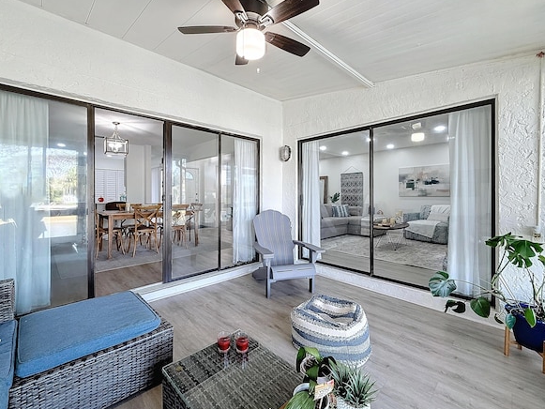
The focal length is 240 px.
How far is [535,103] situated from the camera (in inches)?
90.2

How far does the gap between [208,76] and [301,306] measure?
309 centimetres

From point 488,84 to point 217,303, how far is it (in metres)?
3.72

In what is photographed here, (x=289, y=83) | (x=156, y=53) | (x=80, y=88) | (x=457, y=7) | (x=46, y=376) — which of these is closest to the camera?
(x=46, y=376)

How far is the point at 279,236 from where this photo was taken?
3.62 metres

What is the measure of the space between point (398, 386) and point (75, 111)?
366 cm

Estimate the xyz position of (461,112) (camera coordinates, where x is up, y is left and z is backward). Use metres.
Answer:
(1.04, -2.10, -2.75)

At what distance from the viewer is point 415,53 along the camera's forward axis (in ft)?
8.27

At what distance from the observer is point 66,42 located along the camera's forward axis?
217cm

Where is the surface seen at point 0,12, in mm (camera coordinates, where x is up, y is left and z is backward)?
(1589, 2252, -1872)

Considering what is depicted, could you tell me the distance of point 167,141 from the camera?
304 centimetres

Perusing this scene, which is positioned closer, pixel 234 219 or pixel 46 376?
pixel 46 376

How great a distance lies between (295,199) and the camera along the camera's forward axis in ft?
13.8

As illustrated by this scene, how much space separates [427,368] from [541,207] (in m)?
1.80

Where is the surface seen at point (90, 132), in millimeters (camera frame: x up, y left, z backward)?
(751, 1899, -2431)

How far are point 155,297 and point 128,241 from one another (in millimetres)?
3476

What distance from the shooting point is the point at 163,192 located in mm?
3131

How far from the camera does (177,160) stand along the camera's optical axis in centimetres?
322

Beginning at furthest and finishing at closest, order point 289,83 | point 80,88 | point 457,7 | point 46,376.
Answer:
point 289,83 → point 80,88 → point 457,7 → point 46,376

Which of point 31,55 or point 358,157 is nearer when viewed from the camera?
point 31,55

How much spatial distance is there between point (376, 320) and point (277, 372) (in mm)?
1701

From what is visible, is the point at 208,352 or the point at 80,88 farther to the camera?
the point at 80,88

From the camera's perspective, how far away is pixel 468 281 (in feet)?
9.03
